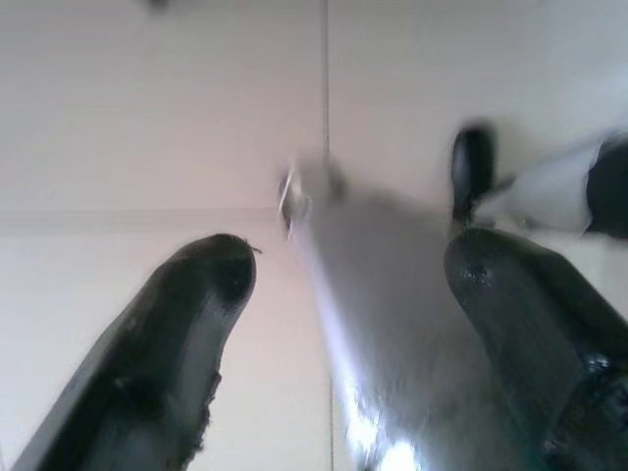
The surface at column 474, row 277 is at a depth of 8.8 cm.
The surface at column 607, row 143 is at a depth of 37.5 cm.
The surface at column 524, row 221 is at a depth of 52.9 cm.
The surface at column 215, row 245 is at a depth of 9.4 cm.
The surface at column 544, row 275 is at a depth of 7.1 cm.
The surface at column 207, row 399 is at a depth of 7.9 cm.
